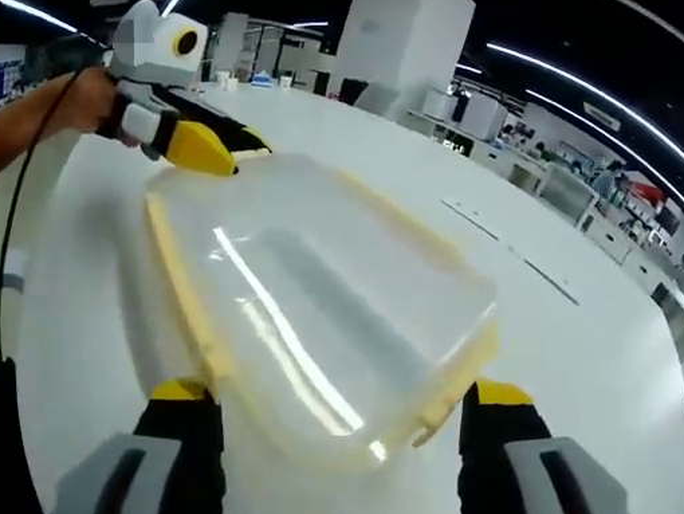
(1) How far would I have to move to get from the spot at pixel column 445, row 53 to the spot at pixel column 443, row 114 in a straight line?
Options: 6ft | 4ft
Solution: 4ft
(2) How far is the spot at pixel column 399, row 136 from the spot at pixel column 264, row 430?
Solution: 3ft.
(3) Please tell me the depth of the spot at pixel column 376, row 105 as seen from the camera.
Options: 5ft | 3ft
Solution: 5ft
(4) how far away is the spot at pixel column 445, row 53 from the camera in this shot
Options: 4ft | 8ft
Solution: 8ft
